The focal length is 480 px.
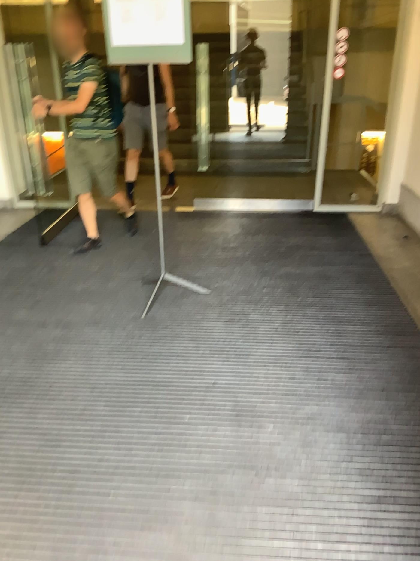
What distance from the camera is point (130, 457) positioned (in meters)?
1.91

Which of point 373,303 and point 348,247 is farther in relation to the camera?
point 348,247

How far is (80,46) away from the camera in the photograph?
11.2 feet

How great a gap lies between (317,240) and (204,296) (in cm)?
141

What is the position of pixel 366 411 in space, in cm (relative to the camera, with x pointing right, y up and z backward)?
(69, -58, -214)

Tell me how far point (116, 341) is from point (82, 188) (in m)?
1.67

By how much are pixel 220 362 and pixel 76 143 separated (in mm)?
2258

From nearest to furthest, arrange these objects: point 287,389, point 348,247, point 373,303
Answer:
1. point 287,389
2. point 373,303
3. point 348,247

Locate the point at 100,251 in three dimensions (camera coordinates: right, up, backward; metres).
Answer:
(-0.89, 0.23, -3.91)

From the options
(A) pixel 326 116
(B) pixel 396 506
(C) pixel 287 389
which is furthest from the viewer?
(A) pixel 326 116

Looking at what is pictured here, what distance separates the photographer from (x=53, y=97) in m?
3.83

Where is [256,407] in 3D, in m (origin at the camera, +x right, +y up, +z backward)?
(0.21, -0.57, -2.17)

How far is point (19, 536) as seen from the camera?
1.61 metres

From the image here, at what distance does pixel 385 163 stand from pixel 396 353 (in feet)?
9.04

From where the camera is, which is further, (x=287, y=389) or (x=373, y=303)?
(x=373, y=303)

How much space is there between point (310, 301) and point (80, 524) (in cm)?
194

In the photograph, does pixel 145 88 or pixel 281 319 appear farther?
pixel 145 88

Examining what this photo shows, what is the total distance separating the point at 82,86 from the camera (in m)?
3.71

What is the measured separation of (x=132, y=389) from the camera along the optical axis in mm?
2306

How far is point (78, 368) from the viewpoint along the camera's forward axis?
8.06 ft

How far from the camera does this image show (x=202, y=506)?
170cm

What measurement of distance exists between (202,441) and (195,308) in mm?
1152

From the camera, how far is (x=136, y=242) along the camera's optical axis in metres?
4.09
